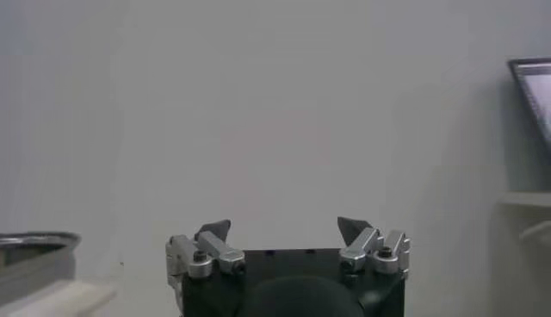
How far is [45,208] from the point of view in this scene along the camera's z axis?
0.536 m

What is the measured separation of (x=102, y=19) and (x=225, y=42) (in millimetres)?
256

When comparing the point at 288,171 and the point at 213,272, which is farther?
the point at 288,171

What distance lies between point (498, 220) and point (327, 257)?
558 millimetres

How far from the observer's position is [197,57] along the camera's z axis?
56.8cm

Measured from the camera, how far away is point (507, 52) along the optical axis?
58.3cm

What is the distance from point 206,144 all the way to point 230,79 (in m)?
0.138

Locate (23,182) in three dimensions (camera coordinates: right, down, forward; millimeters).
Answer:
(-486, 36, 538)

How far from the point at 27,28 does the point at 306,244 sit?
27.54 inches

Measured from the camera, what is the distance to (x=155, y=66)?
0.564 m

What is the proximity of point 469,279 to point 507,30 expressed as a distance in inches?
20.24

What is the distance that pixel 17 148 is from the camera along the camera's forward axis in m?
0.542

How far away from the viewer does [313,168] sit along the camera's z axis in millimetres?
553

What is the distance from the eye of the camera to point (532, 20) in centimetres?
59.0

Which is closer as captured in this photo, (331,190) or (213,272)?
(213,272)

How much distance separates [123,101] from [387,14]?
1.858 feet

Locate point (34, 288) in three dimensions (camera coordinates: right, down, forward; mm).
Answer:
(-156, 80, 180)

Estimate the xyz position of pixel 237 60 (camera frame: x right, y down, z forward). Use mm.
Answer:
(-81, -206, 569)

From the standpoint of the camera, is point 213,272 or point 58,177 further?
point 58,177

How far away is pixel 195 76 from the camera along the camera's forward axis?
564mm

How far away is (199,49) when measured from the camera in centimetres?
56.9
